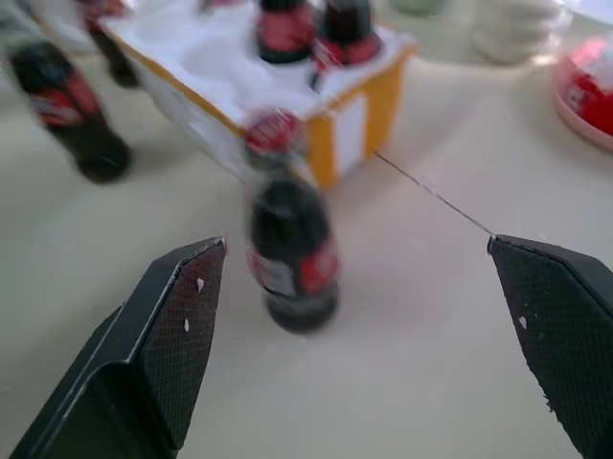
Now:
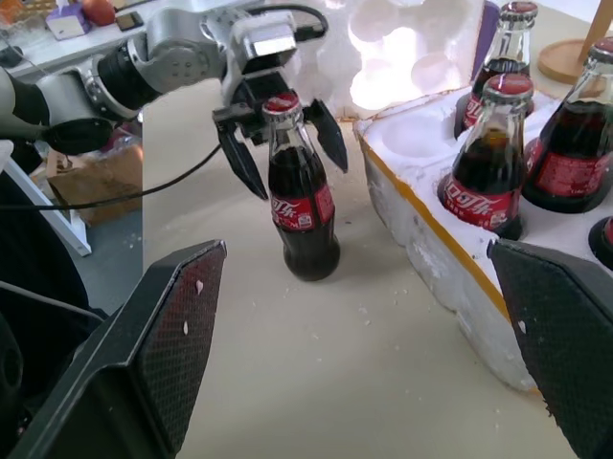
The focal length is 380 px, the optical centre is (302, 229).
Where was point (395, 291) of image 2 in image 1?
[189, 172]
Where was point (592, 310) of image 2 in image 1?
on the gripper
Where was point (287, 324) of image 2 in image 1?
[95, 226]
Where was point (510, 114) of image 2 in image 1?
out of view
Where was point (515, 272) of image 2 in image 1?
on the gripper
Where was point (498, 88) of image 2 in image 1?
out of view
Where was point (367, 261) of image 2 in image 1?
[162, 156]
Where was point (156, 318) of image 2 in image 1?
on the gripper
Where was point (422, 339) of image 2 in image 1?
[215, 201]
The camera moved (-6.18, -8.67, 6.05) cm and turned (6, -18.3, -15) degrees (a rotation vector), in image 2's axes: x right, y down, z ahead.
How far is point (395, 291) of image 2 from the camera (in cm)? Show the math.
Match in image 1: (189, 172)
Lens distortion: small
Corrected for the turn = (189, 172) rotated by (-6, 18.3, 15) degrees = (325, 203)
Shift in y = 203 − 291 = -88 px
Pixels from centre = 203 − 229 = -26 px
Depth = (focal length × move down − pixels from centre × move ahead) ÷ shift = (380 × (-8.67) − (-26) × 6.05) ÷ (-88) = (-3294.6 − (-157.3)) ÷ (-88) = -3137.3 ÷ (-88) = 35.7 cm
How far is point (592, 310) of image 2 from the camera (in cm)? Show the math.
Match in image 1: it moves with the camera, so can't triangulate
Depth ≈ 6.4 cm
